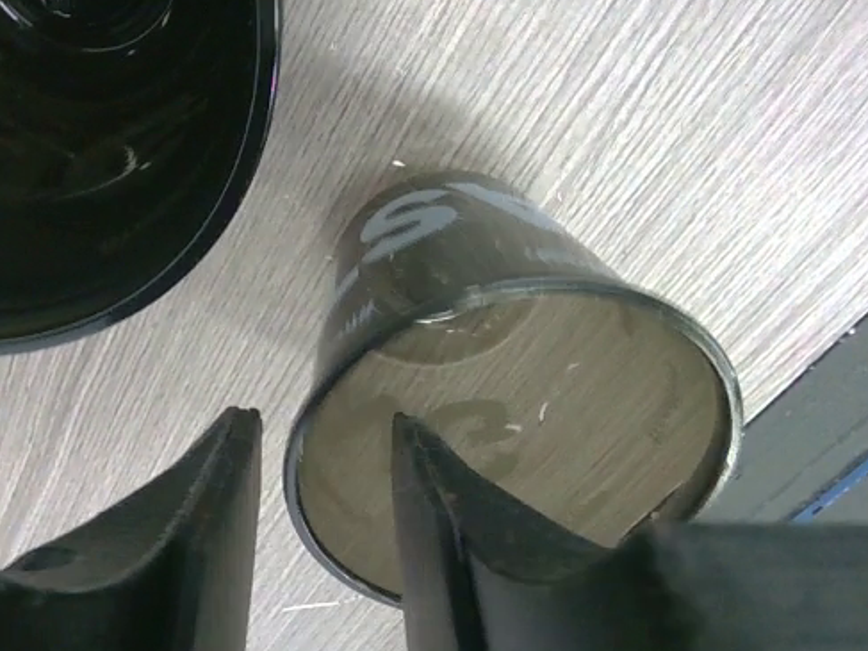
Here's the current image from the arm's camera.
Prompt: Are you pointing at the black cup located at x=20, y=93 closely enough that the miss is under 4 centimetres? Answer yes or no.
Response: no

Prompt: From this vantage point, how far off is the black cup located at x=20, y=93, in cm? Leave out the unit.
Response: 14.8

